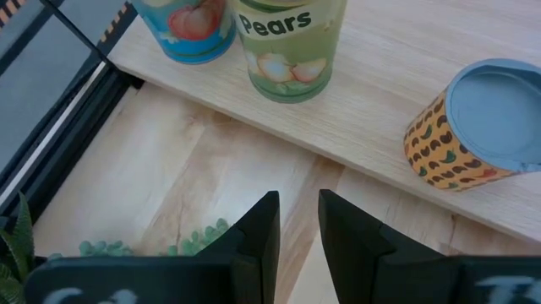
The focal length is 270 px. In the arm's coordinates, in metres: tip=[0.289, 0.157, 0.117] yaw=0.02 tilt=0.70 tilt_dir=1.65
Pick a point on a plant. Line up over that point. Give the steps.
Plant: at (18, 263)
Where the gripper would land: (293, 229)
Error right in the picture ≈ -0.160 m
Error up in the picture ≈ -0.024 m
Picture right, in the arm's axes = (cos(yaw), sin(yaw)) = (cos(0.02), sin(0.02)) = (1.000, 0.020)
Picture up, in the arm's axes = (-sin(yaw), cos(yaw)) = (-0.020, 1.000)
Move = error right × picture right + error up × picture up = -0.160 × (1.000, 0.020) + (-0.024) × (-0.020, 1.000) = (-0.160, -0.027) m
New position = tip + move = (0.289, 0.157) + (-0.160, -0.027) = (0.129, 0.130) m
Distance to move = √((-0.160)² + (-0.027)²) = 0.162 m
Already lined up (within 0.02 m)? 0.162 ≥ 0.02, so no
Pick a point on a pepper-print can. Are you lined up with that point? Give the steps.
Pepper-print can: at (472, 138)
Where the gripper would land: (293, 229)
Error right in the picture ≈ 0.094 m
Error up in the picture ≈ 0.037 m
Picture right, in the arm's axes = (cos(yaw), sin(yaw)) = (cos(0.02), sin(0.02)) = (1.000, 0.020)
Picture up, in the arm's axes = (-sin(yaw), cos(yaw)) = (-0.020, 1.000)
Move = error right × picture right + error up × picture up = 0.094 × (1.000, 0.020) + 0.037 × (-0.020, 1.000) = (0.093, 0.039) m
New position = tip + move = (0.289, 0.157) + (0.093, 0.039) = (0.382, 0.196) m
Distance to move = √(0.093² + 0.039²) = 0.101 m
Lined up (within 0.02 m)? 0.101 ≥ 0.02, so no
